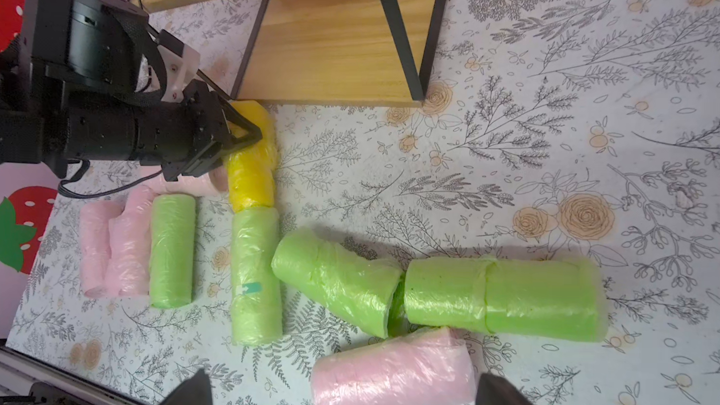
1. What is the depth of the pink roll located at (409, 374) relative to the yellow roll located at (250, 163), as seen from the camera: farther or closer?
closer
2. On screen, must the yellow roll located at (250, 163) move down or up to reach the light green roll located at (351, 283)?
down
3. In the picture, would the yellow roll located at (250, 163) be moved right or left to get to the pink roll located at (409, 374)?
right
4. What should the robot do to move the pink roll located at (409, 374) to where the light green roll located at (351, 283) is? Give the distances along the camera's left/right, up/down and forward/back. Give it in cm.
left: 4.5cm, then up: 6.1cm, then forward: 3.2cm
